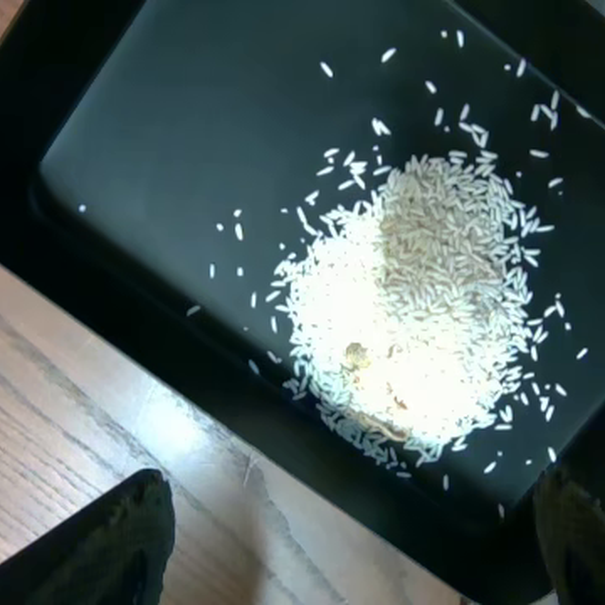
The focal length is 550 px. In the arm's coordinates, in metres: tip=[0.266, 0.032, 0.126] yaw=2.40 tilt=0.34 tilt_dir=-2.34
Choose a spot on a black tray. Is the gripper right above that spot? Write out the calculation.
Black tray: at (113, 143)
Spot straight below the gripper: (344, 347)
Error right in the image ≈ -0.095 m
Error up in the image ≈ 0.081 m
Image right, in the arm's axes = (cos(yaw), sin(yaw)) = (cos(2.40), sin(2.40)) = (-0.737, 0.675)
Image up, in the arm's axes = (-sin(yaw), cos(yaw)) = (-0.675, -0.737)
Move = error right * image right + error up * image up = -0.095 * (-0.737, 0.675) + 0.081 * (-0.675, -0.737) = (0.015, -0.124) m
Target = tip + move = (0.266, 0.032) + (0.015, -0.124) = (0.281, -0.092) m
Distance to move = sqrt(0.015^2 + (-0.124)^2) = 0.125 m
Lined up (within 0.02 m)? 0.125 >= 0.02, so no
